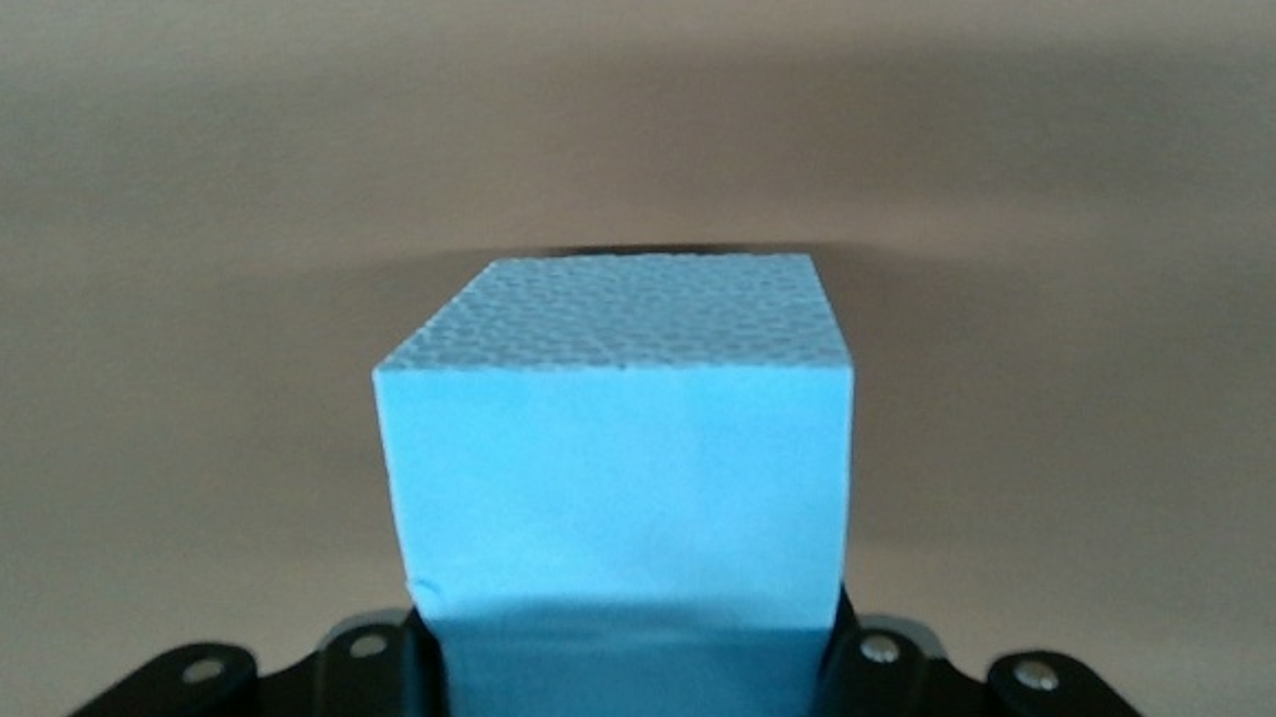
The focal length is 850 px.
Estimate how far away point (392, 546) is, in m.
0.197
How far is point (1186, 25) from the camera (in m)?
0.156
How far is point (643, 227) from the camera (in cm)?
17.0
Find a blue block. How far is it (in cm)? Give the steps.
Location: (619, 432)
Edges: (394, 512), (845, 512)
Size in the image = 845 - 394 = 451 px
True size ~ 5.8 cm
Distance from the camera = focal length * true size / size in the image = 850 * 5.8 / 451 = 10.9 cm
